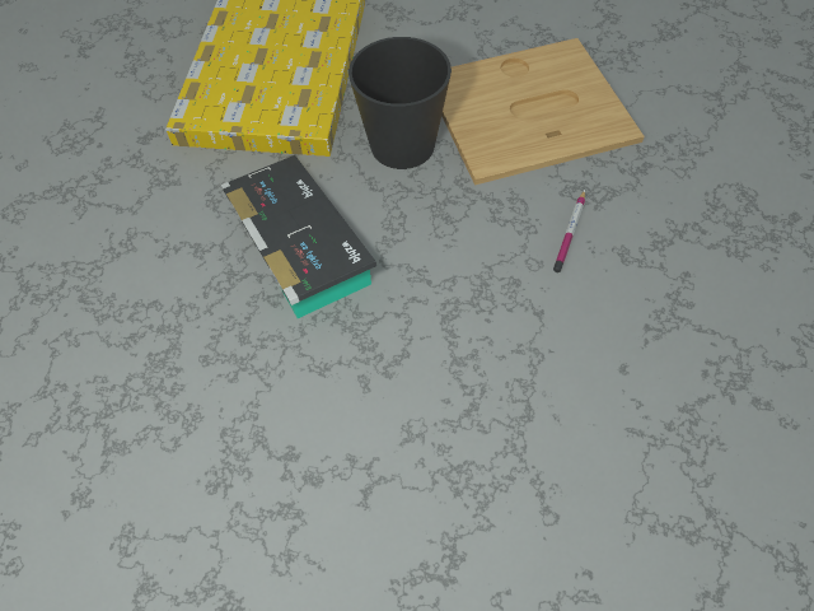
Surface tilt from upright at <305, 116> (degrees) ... 90
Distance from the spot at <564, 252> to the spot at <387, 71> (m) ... 0.240
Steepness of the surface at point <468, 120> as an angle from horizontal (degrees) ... 0
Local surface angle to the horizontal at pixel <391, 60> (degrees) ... 81
